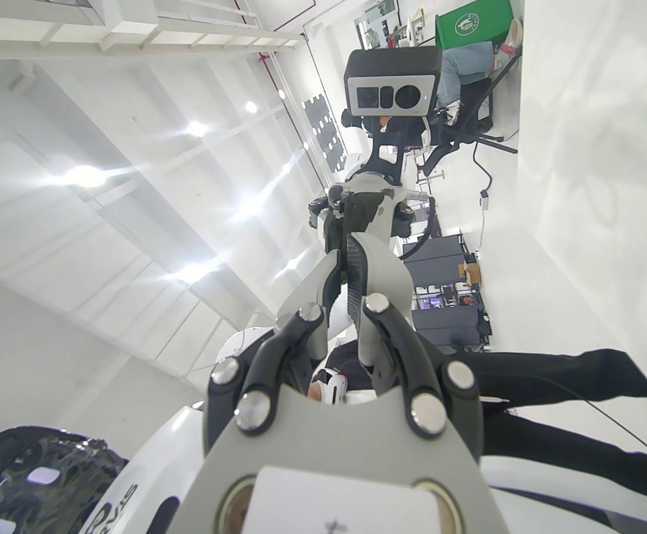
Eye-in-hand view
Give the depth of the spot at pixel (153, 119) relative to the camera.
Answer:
368 cm from the camera.
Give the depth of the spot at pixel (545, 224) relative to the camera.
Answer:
27 cm from the camera.
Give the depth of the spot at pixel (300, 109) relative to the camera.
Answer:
599 cm from the camera.
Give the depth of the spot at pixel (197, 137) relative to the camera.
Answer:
416 cm from the camera.
